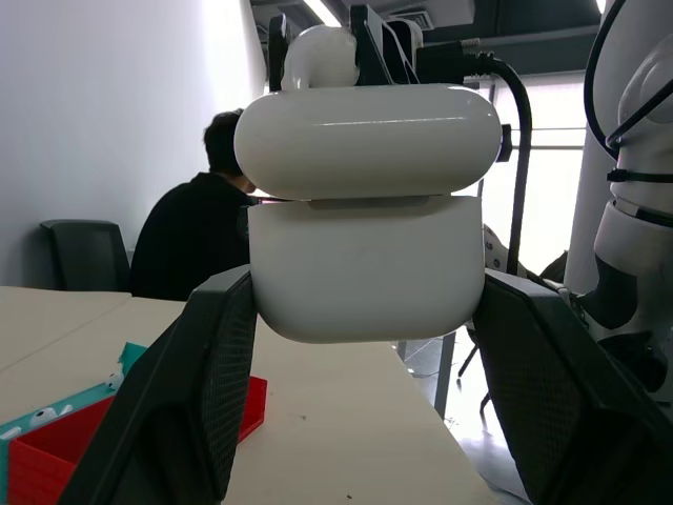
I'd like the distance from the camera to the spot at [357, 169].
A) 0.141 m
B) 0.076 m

B

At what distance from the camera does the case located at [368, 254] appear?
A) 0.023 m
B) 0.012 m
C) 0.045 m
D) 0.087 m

D

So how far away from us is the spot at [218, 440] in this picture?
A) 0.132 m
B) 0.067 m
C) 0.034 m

B

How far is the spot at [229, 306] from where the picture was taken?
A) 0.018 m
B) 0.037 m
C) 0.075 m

C

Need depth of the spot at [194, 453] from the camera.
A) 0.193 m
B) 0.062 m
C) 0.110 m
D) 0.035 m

B

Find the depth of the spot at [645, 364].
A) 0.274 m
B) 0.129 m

A

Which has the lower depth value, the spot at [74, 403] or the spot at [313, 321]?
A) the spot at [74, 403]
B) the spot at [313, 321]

B

